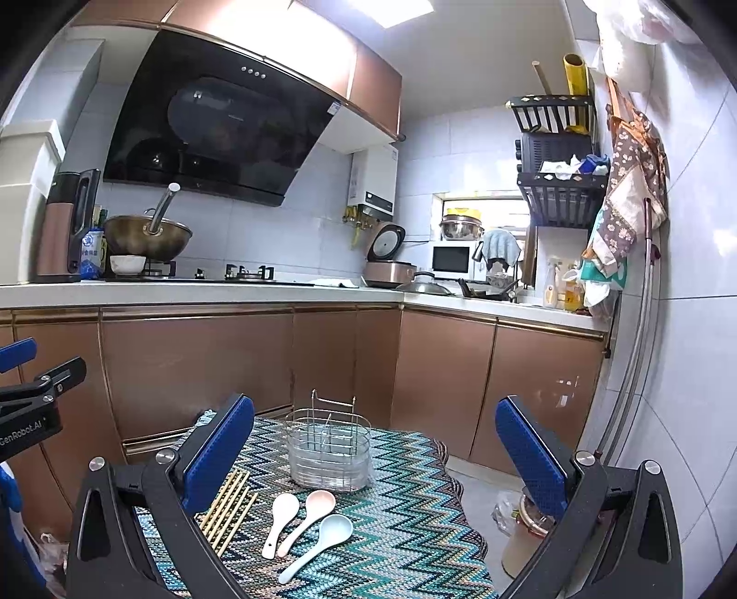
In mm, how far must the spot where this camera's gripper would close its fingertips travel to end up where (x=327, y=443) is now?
374

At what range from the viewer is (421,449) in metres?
0.60

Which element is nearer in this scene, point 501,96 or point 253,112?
point 253,112

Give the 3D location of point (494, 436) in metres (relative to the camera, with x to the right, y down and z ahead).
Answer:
(0.501, 0.514, 1.045)

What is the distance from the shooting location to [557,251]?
4.362ft

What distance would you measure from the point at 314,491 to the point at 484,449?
2.967ft

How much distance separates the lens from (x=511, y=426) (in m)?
0.10

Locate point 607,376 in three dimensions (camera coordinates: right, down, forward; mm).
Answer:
(743, 200, 665)

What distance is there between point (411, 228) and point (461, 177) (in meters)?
0.51

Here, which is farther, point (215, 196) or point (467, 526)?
point (215, 196)

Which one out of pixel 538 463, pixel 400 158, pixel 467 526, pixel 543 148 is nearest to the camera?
pixel 538 463

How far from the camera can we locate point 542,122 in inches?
37.00

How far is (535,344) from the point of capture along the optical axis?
3.119ft

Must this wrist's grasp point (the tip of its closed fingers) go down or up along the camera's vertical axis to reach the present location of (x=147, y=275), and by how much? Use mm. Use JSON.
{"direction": "up", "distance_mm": 149}

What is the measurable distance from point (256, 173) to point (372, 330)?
2.828ft

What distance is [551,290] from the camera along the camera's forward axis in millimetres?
1288

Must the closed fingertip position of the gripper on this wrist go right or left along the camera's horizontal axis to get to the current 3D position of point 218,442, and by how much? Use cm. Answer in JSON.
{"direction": "left", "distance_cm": 5.7}

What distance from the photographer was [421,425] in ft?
4.16

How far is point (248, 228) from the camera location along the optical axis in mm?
1229

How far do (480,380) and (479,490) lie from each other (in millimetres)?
478

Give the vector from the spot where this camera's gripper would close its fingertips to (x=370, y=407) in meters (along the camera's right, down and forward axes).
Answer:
(-0.022, 0.383, 1.108)

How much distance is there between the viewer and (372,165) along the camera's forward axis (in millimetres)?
1630

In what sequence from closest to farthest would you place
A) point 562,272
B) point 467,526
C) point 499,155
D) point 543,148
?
point 467,526 < point 543,148 < point 562,272 < point 499,155

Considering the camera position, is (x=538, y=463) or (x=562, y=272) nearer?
(x=538, y=463)

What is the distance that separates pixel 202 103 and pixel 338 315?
3.053 feet

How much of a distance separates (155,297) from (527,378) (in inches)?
47.88

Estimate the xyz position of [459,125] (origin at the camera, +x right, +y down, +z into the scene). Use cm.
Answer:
(60.5, -134.7, 164.1)
